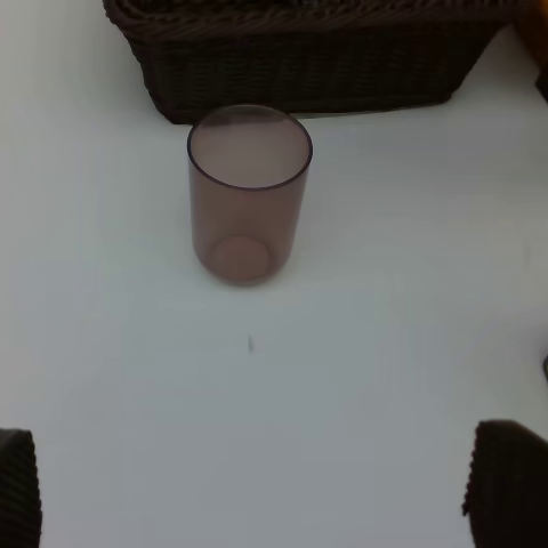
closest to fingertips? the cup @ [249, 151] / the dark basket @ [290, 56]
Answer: the cup
